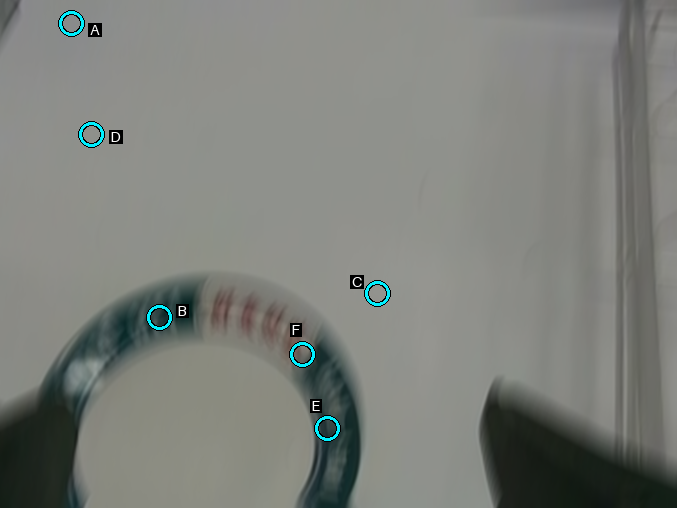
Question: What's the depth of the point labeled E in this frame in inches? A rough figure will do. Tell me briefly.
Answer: Around 14 in.

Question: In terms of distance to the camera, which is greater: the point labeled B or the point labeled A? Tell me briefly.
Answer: The point labeled A is further away.

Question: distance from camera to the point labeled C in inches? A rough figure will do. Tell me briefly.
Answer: It's 16 in away.

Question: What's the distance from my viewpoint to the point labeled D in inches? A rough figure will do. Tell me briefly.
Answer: That's 19 in.

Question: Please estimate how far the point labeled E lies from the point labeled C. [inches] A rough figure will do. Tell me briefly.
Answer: I get 4 in.

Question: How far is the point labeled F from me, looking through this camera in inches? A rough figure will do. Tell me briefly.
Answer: Depth: 15 in.

